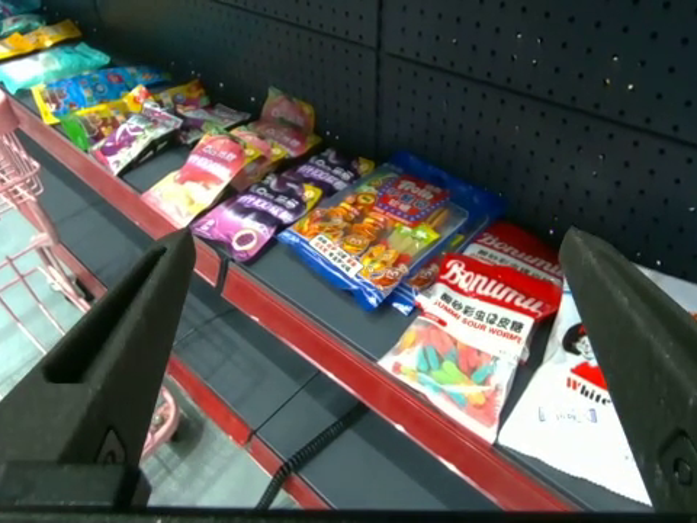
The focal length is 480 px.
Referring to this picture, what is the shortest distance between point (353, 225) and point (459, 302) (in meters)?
0.16

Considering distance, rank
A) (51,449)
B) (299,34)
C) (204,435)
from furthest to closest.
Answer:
1. (204,435)
2. (299,34)
3. (51,449)

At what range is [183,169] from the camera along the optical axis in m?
0.69

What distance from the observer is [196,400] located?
0.94 metres

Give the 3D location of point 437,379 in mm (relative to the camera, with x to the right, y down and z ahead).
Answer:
(85, 112, 455)

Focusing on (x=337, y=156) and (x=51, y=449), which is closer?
(x=51, y=449)

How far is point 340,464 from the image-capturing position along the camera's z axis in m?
0.81

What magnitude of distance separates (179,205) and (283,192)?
145 millimetres

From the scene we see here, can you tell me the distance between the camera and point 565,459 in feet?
1.34

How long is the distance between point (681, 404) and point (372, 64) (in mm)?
646

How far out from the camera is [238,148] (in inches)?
27.65

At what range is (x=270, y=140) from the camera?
0.76 metres

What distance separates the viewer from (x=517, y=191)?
0.61 metres

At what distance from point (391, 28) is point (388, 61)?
1.70 inches

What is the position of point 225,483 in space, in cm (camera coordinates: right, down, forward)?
(-22.9, 41.5, 89.4)

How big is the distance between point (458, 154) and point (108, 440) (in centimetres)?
61.8

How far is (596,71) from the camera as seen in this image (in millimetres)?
481

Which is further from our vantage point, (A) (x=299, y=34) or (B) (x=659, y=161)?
(A) (x=299, y=34)

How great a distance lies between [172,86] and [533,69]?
74.3 cm

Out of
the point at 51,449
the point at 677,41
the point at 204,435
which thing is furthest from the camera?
the point at 204,435

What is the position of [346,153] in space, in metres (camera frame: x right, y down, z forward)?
(-0.003, -0.177, 0.787)

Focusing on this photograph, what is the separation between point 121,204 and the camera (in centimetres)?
71.6
